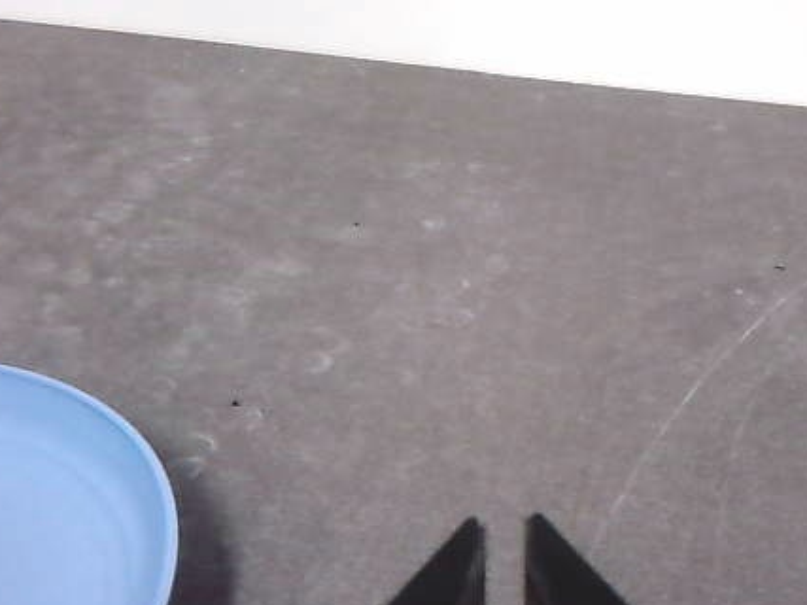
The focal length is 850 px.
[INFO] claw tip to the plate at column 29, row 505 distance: 21 centimeters
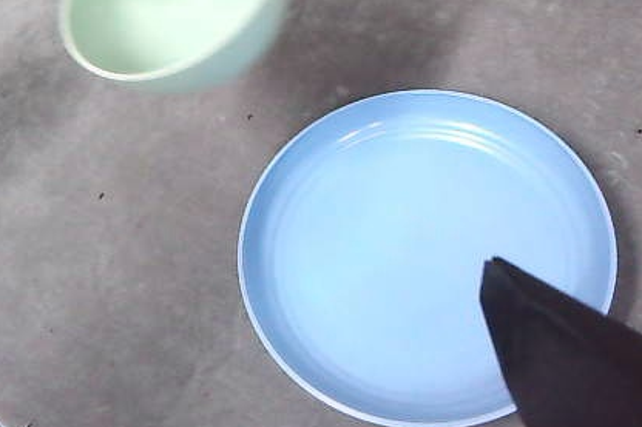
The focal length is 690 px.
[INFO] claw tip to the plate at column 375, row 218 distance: 31 centimeters
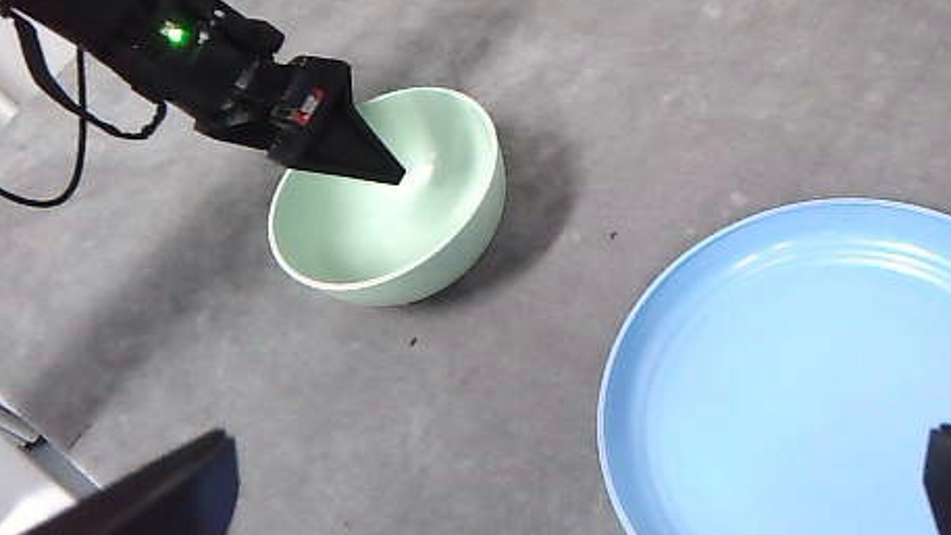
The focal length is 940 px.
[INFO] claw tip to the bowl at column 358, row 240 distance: 44 centimeters
